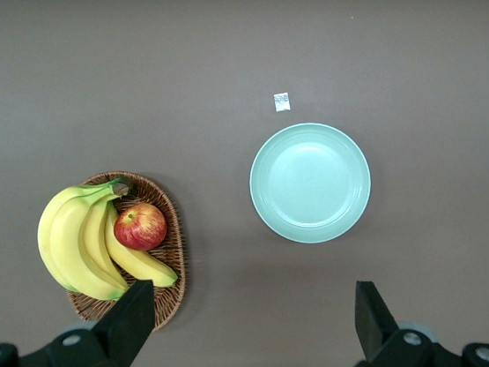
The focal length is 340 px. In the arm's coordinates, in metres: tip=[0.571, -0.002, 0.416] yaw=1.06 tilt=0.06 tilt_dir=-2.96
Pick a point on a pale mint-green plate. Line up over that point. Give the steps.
Pale mint-green plate: at (311, 176)
Going straight down, the gripper lands at: (282, 186)
Gap right in the image ≈ 0.049 m
Gap up in the image ≈ 0.015 m
Image right, in the arm's axes = (cos(yaw), sin(yaw)) = (cos(1.06), sin(1.06)) = (0.489, 0.872)
Image up, in the arm's axes = (-sin(yaw), cos(yaw)) = (-0.872, 0.489)
Move = gap right × image right + gap up × image up = 0.049 × (0.489, 0.872) + 0.015 × (-0.872, 0.489) = (0.011, 0.050) m
New position = tip + move = (0.571, -0.002) + (0.011, 0.050) = (0.582, 0.048) m
Length of the move = √(0.011² + 0.050²) = 0.051 m
Lined up before the move (within 0.02 m)? 0.051 ≥ 0.02, so no
